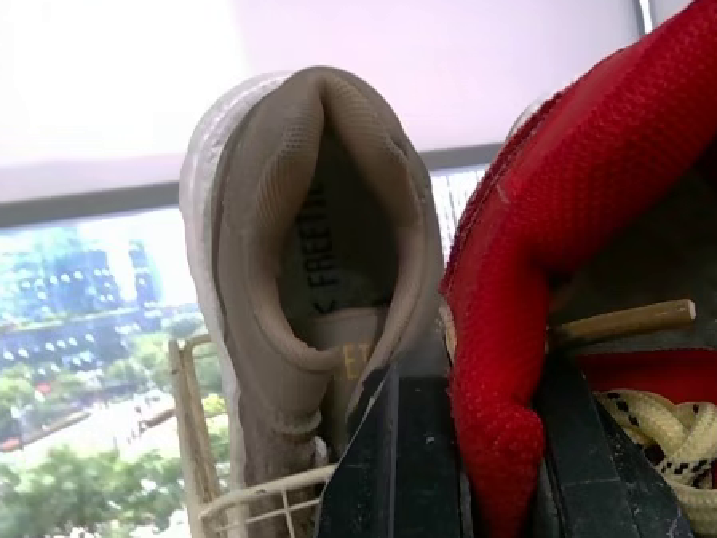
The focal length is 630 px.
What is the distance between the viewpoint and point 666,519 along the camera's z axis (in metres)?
0.057

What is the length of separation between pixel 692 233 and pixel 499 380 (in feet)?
0.144

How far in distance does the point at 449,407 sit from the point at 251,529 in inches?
5.05

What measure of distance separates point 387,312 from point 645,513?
0.430 ft

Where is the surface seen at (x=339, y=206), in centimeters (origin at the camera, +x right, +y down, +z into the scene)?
(-0.5, -1.8, 19.0)

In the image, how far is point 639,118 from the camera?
0.061m

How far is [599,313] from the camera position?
0.090m

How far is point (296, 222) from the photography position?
0.611 ft

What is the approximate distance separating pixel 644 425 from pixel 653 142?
0.035 metres

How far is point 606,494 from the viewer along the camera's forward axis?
0.192 feet

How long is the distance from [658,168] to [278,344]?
12.2 centimetres

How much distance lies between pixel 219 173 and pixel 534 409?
0.133 m

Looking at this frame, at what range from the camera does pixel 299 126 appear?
0.177m

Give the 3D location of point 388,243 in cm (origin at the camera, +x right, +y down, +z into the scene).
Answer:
(0.9, -0.7, 19.3)

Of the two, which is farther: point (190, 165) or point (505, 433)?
point (190, 165)

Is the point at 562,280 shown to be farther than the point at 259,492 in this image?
No

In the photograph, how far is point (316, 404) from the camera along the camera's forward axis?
17.7 centimetres

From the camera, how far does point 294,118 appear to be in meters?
0.177

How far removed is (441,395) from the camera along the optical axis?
0.074 metres

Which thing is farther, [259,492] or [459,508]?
[259,492]

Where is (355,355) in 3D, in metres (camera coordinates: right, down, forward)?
(-0.001, 0.025, 0.181)
